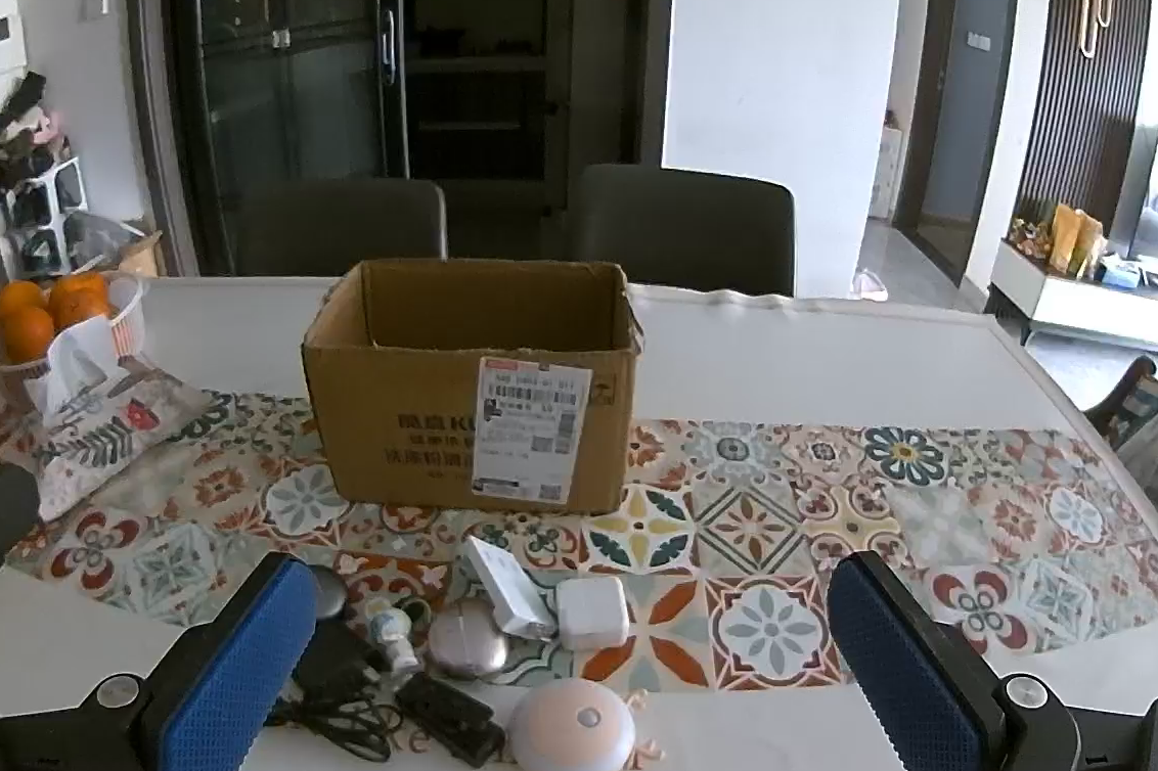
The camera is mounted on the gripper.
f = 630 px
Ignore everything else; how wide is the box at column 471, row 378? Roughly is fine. approximately 9 inches
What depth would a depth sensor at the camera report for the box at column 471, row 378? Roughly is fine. approximately 17 inches
